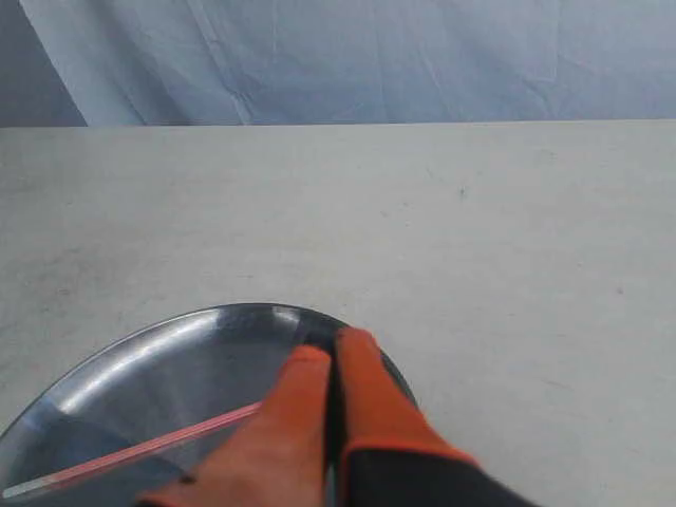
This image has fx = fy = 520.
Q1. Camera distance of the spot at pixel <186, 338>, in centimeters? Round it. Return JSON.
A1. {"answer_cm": 38}

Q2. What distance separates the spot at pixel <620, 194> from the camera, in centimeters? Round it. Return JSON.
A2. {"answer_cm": 46}

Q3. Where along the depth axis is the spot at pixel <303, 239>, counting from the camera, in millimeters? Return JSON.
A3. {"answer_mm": 481}

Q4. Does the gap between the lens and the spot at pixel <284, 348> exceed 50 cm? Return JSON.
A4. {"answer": false}

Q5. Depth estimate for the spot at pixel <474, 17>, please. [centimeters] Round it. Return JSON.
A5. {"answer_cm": 70}

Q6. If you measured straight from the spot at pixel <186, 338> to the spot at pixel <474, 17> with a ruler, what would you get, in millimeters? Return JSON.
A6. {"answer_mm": 567}

